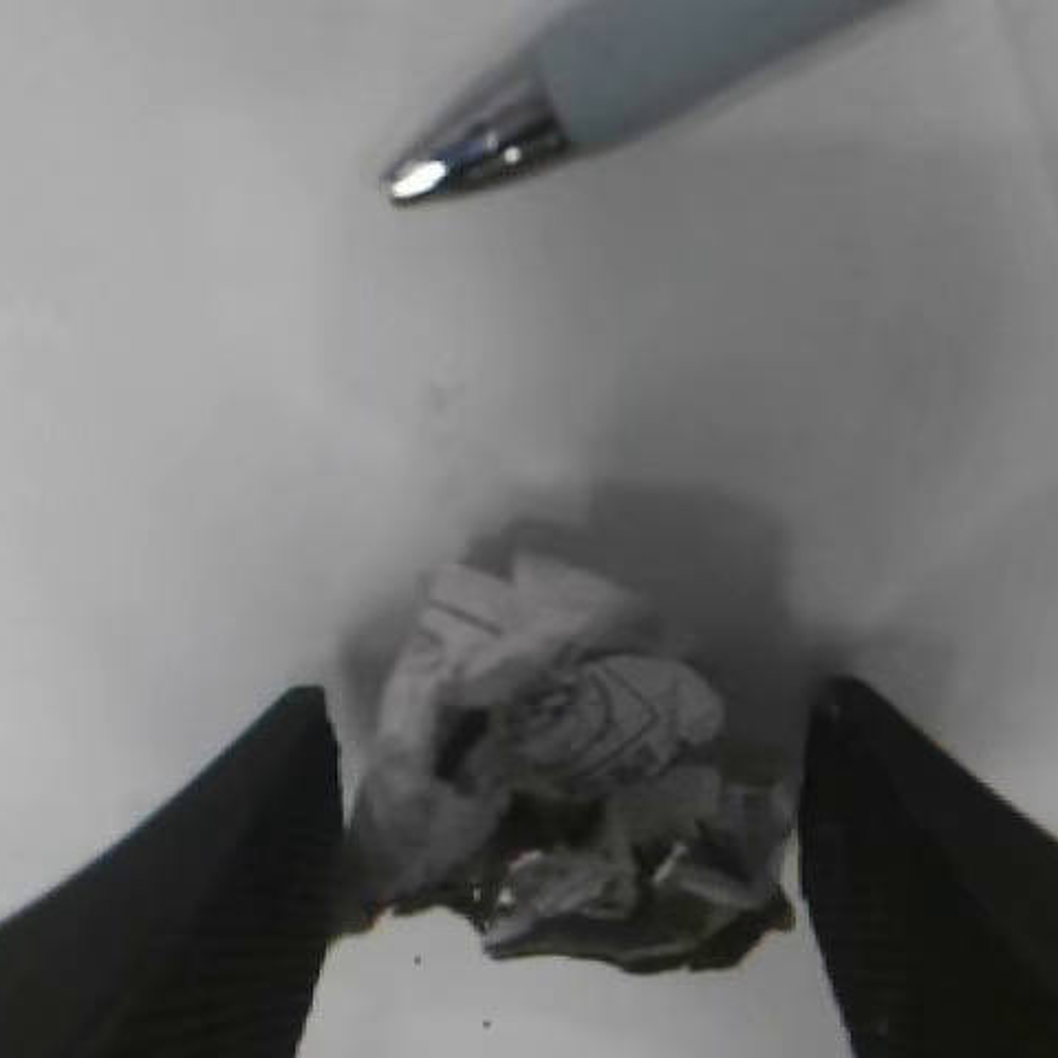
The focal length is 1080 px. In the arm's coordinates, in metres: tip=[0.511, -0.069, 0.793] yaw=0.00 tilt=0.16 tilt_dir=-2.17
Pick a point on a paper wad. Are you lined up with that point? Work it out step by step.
Paper wad: pixel (567, 796)
Going straight down, the gripper lands at: (564, 714)
Error right in the image ≈ 0.002 m
Error up in the image ≈ 0.006 m (measured in the arm's xy plane; from this camera angle, the point appears below the landing spot)
Image right, in the arm's axes = (cos(yaw), sin(yaw)) = (cos(0.00), sin(0.00)) = (1.000, 0.000)
Image up, in the arm's axes = (-sin(yaw), cos(yaw)) = (0.000, 1.000)
Move = error right × image right + error up × image up = 0.002 × (1.000, 0.000) + 0.006 × (0.000, 1.000) = (0.002, 0.006) m
Goal = tip + move = (0.511, -0.069) + (0.002, 0.006) = (0.513, -0.063) m
Length of the move = √(0.002² + 0.006²) = 0.006 m
Lined up (within 0.02 m)? 0.006 < 0.02, so yes
